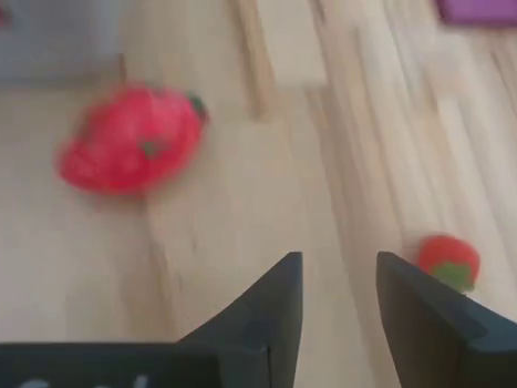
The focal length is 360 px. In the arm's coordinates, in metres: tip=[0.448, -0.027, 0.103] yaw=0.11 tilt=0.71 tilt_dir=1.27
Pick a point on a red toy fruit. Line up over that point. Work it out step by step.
Red toy fruit: pixel (134, 143)
Where the gripper would land: (265, 283)
Offset right in the picture ≈ -0.074 m
Offset up in the picture ≈ 0.057 m
Picture right, in the arm's axes = (cos(yaw), sin(yaw)) = (cos(0.11), sin(0.11)) = (0.994, 0.110)
Picture up, in the arm's axes = (-sin(yaw), cos(yaw)) = (-0.110, 0.994)
Move = offset right * picture right + offset up * picture up = -0.074 * (0.994, 0.110) + 0.057 * (-0.110, 0.994) = (-0.080, 0.049) m
New position = tip + move = (0.448, -0.027) + (-0.080, 0.049) = (0.368, 0.022) m
Distance to move = sqrt((-0.080)^2 + 0.049^2) = 0.094 m
Lined up before the move (within 0.02 m)? 0.094 >= 0.02, so no
